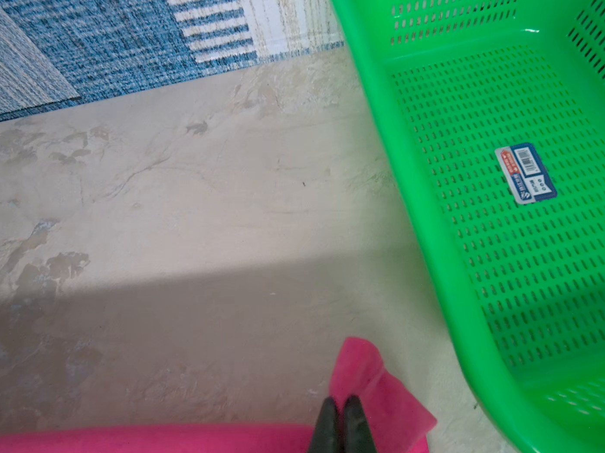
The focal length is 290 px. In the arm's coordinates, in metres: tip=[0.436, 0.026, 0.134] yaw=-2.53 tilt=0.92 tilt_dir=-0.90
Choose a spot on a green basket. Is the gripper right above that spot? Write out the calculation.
Green basket: pixel (598, 289)
Going straight down, the gripper lands at: (351, 416)
Error right in the image ≈ 0.182 m
Error up in the image ≈ 0.076 m
Image right, in the arm's axes = (cos(yaw), sin(yaw)) = (cos(-2.53), sin(-2.53)) = (-0.819, -0.574)
Image up, in the arm's axes = (-sin(yaw), cos(yaw)) = (0.574, -0.819)
Move = error right · image right + error up · image up = 0.182 · (-0.819, -0.574) + 0.076 · (0.574, -0.819) = (-0.105, -0.167) m
Goal = tip + move = (0.436, 0.026) + (-0.105, -0.167) = (0.331, -0.141) m
Length of the move = √((-0.105)² + (-0.167)²) = 0.197 m
Lined up (within 0.02 m)? 0.197 ≥ 0.02, so no
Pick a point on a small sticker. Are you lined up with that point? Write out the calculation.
Small sticker: pixel (529, 181)
Going straight down, the gripper lands at: (351, 416)
Error right in the image ≈ 0.154 m
Error up in the image ≈ 0.164 m
Image right, in the arm's axes = (cos(yaw), sin(yaw)) = (cos(-2.53), sin(-2.53)) = (-0.819, -0.574)
Image up, in the arm's axes = (-sin(yaw), cos(yaw)) = (0.574, -0.819)
Move = error right · image right + error up · image up = 0.154 · (-0.819, -0.574) + 0.164 · (0.574, -0.819) = (-0.032, -0.223) m
Goal = tip + move = (0.436, 0.026) + (-0.032, -0.223) = (0.404, -0.197) m
Length of the move = √((-0.032)² + (-0.223)²) = 0.225 m
Lined up (within 0.02 m)? 0.225 ≥ 0.02, so no
